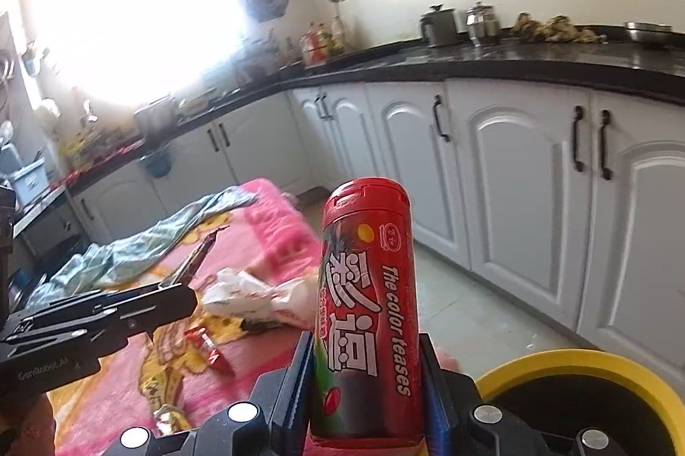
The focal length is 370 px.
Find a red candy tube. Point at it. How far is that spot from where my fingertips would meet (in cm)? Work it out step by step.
Where the fingertips would meet: at (368, 354), depth ~ 12.9 cm
Red candy tube: at (368, 304), depth ~ 10.5 cm
Forward = object depth - fingertip depth = 10.5 - 12.9 = -2.4 cm
Right of the fingertips ~ 0.0 cm
Down from the fingertips ~ -2.2 cm
Distance = sqrt(forward**2 + right**2 + down**2) = sqrt((-2.4)**2 + 0.0**2 + (-2.2)**2) = 3.3 cm
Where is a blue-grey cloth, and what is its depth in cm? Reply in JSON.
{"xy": [142, 245], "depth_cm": 72.1}
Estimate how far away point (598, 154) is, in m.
0.53
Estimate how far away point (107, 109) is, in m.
1.67
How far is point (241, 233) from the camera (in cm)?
66.2
